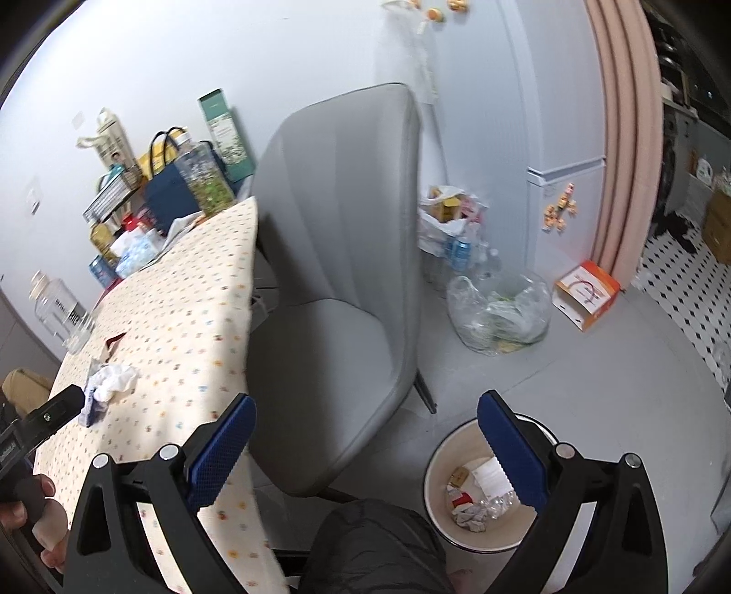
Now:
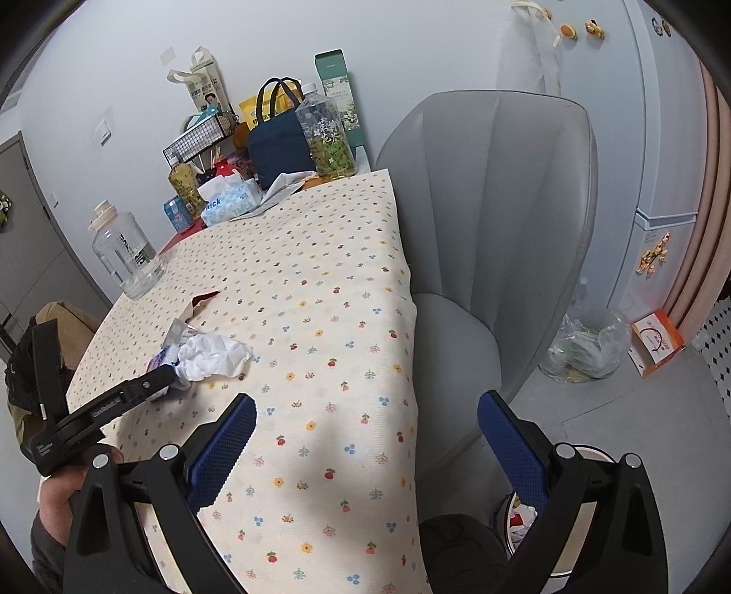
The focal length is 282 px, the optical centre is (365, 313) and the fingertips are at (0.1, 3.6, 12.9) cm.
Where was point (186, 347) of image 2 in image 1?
[95, 376]
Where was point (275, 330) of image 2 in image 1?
[152, 353]
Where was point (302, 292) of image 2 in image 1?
[171, 320]
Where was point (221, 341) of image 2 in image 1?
[119, 367]
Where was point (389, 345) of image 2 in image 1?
[214, 346]
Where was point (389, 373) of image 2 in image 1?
[210, 367]
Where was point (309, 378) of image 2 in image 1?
[164, 381]
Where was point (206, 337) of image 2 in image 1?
[109, 366]
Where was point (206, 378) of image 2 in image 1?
[112, 397]
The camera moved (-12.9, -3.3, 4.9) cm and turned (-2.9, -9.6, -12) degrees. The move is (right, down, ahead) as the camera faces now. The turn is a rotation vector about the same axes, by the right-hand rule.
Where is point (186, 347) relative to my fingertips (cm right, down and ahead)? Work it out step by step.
Match in image 1: (95, 376)
Lens distortion: too large to triangulate
Depth ≈ 22.9 cm
Right of the camera ≈ -17.2 cm
Down from the camera ≈ 3.3 cm
From the fingertips = (right, down, depth) − fingertips = (-17.2, 3.3, 22.9) − (0.1, 3.6, 12.9) = (-17.3, -0.3, 10.0) cm
Would the fingertips close on that exact spot? no
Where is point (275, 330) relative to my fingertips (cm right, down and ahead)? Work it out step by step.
Match in image 1: (152, 353)
Lens distortion: too large to triangulate
Depth ≈ 26.5 cm
Right of the camera ≈ -8.8 cm
Down from the camera ≈ 1.7 cm
From the fingertips = (right, down, depth) − fingertips = (-8.8, 1.7, 26.5) − (0.1, 3.6, 12.9) = (-8.9, -1.9, 13.6) cm
Would the fingertips close on that exact spot? no
